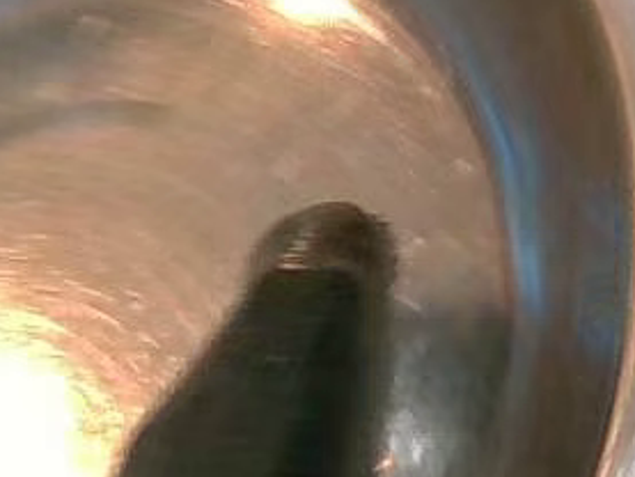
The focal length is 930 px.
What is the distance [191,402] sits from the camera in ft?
0.234

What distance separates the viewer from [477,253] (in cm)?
11.4

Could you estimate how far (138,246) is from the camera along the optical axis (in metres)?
0.136

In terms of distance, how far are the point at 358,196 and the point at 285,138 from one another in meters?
0.016

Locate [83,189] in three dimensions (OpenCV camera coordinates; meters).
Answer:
(-0.035, -0.008, 0.145)

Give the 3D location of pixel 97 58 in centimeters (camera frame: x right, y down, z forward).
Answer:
(-3.6, -3.0, 15.7)

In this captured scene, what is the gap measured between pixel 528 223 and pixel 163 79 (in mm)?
68

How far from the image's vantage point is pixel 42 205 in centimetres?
14.7

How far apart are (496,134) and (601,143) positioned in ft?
0.083

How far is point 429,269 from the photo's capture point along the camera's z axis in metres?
0.117

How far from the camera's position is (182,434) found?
6.9 centimetres

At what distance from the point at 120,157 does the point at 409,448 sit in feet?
0.219

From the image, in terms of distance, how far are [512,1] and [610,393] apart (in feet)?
0.182

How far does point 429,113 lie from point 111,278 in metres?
0.050

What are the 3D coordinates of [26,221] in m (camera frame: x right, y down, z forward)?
(-0.043, -0.003, 0.146)

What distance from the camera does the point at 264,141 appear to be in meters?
0.137

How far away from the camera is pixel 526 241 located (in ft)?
0.356

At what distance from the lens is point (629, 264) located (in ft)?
0.253
